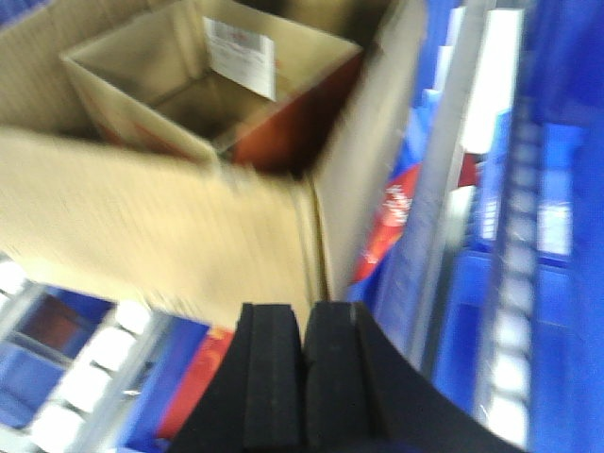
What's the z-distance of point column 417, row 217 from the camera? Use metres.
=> 0.393
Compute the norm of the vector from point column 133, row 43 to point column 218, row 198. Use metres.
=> 0.250
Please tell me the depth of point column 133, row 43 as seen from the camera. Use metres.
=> 0.408
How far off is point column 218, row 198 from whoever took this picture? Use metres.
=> 0.229
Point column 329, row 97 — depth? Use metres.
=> 0.356
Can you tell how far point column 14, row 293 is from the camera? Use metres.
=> 0.387
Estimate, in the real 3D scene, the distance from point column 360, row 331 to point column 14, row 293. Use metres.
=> 0.382
